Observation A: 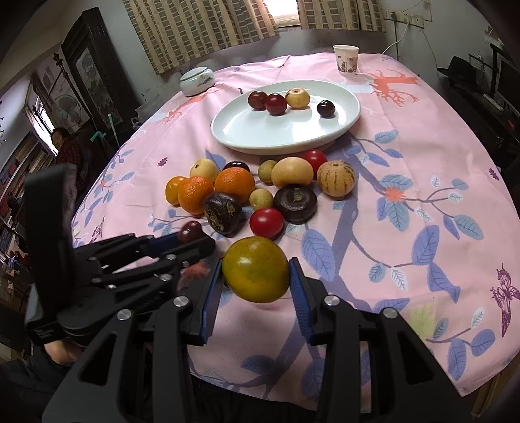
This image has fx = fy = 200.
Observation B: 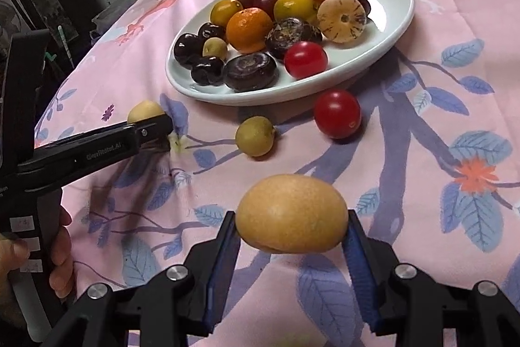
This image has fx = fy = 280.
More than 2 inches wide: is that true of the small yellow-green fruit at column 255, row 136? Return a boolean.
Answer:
False
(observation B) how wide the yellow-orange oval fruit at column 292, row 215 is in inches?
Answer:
About 1.2 inches across.
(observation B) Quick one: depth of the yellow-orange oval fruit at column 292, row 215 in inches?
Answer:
3.7 inches from the camera.
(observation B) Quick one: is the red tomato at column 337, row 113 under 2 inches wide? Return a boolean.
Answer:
True
